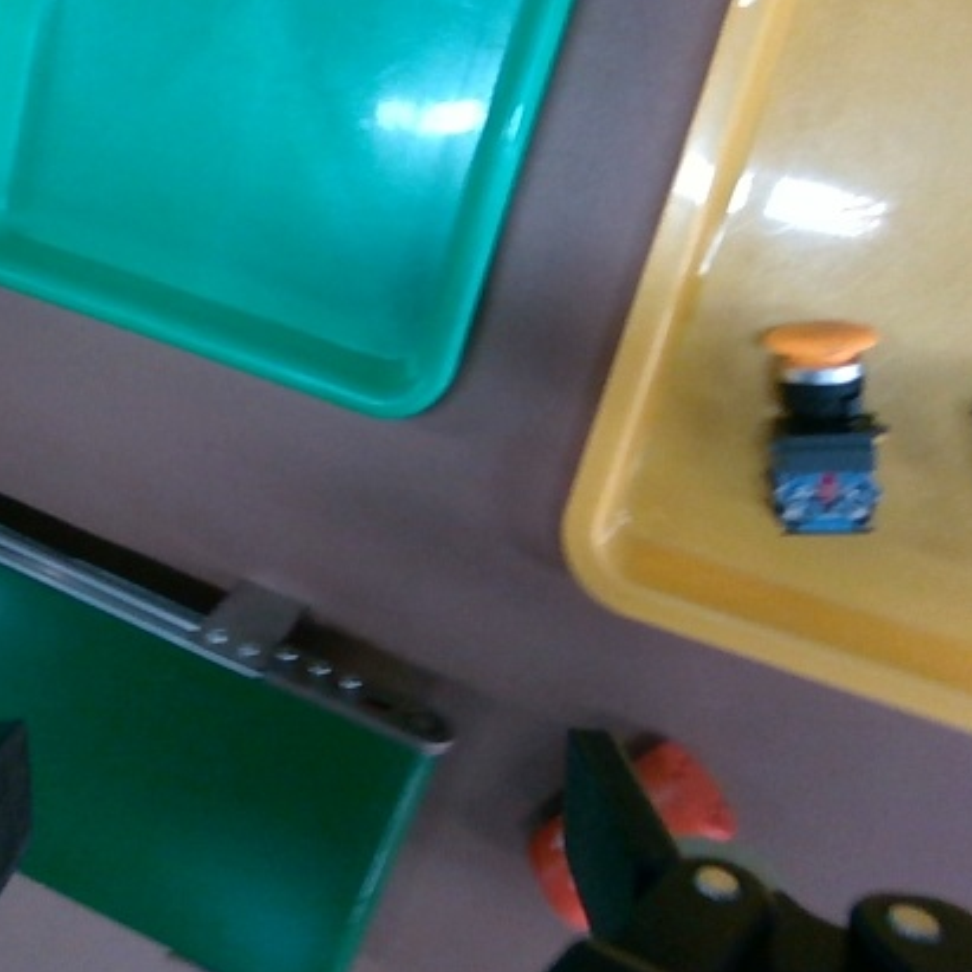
Work out how far left or right the green tray at (251, 76) is from the claw. Left 3.6cm
Along the direction of approach, how far does the green tray at (251, 76) lie ahead of the tips? 25.3cm
To aim straight at the green tray at (251, 76), how far up or down in the gripper's frame should the gripper travel? Up 17.9cm
